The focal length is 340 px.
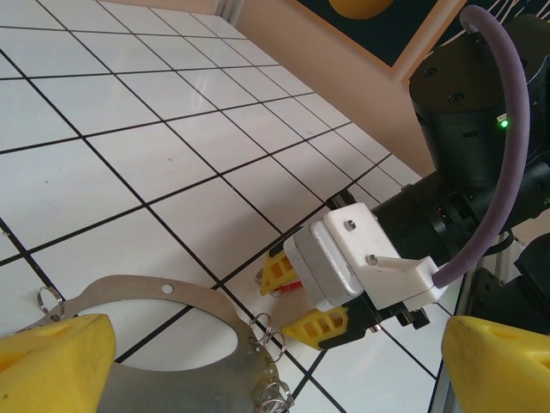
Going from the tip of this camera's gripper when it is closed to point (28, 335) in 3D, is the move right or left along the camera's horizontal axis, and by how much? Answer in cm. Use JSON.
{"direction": "left", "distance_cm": 5.7}

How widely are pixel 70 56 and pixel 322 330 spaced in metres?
0.429

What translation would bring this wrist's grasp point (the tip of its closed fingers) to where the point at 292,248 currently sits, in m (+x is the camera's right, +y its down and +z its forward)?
(0.009, -0.013, 0.084)

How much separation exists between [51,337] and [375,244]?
140 millimetres

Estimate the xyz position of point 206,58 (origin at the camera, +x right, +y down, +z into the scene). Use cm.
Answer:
(-11.4, -25.5, 57.9)

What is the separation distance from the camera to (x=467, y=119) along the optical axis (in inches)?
6.20

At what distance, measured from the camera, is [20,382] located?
0.203 feet

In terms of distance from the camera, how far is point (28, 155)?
28.8cm

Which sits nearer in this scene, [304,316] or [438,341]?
[304,316]

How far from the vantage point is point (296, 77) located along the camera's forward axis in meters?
0.713

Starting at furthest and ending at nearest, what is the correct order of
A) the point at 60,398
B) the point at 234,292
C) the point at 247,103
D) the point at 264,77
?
1. the point at 264,77
2. the point at 247,103
3. the point at 234,292
4. the point at 60,398

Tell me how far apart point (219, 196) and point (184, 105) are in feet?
0.542

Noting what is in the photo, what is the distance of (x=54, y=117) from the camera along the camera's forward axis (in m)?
0.332

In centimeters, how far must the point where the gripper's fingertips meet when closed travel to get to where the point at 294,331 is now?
16.4

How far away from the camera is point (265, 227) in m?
0.356

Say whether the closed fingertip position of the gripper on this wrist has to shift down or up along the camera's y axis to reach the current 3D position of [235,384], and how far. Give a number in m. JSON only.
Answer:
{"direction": "down", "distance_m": 0.087}

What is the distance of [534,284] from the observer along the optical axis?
34.3cm

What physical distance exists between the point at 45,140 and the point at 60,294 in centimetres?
15.9

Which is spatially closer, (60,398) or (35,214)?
(60,398)

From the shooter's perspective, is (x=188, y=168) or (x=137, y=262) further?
(x=188, y=168)

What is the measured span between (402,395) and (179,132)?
1.163 ft

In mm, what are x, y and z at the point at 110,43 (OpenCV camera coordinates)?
(-229, -232, 473)

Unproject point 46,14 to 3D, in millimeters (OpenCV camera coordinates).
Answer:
(-305, -261, 454)

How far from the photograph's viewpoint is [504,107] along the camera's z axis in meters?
0.149

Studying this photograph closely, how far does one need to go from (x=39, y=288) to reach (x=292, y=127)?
0.413m

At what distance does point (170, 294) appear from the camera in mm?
258

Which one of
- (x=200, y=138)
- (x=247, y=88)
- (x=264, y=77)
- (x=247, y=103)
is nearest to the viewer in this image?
(x=200, y=138)
